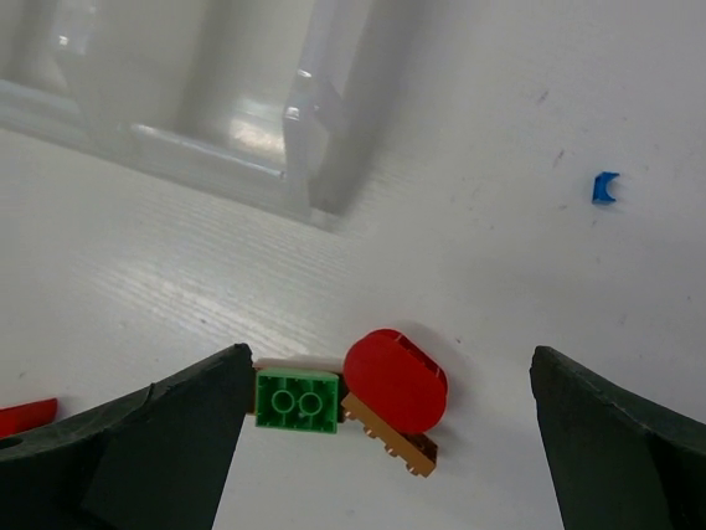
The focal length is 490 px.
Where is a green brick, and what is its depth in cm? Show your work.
Position in the image: (295, 400)
Edge pixels: (294, 430), (299, 370)
Apparent span = √((299 − 294)² + (430 − 370)²) = 60 px
Real span ≈ 3.6 cm
Depth = focal length × real span ÷ apparent span = 490 × 3.6 ÷ 60 = 29.4 cm
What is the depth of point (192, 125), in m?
0.304
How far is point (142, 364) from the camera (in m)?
0.318
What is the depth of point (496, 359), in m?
0.294
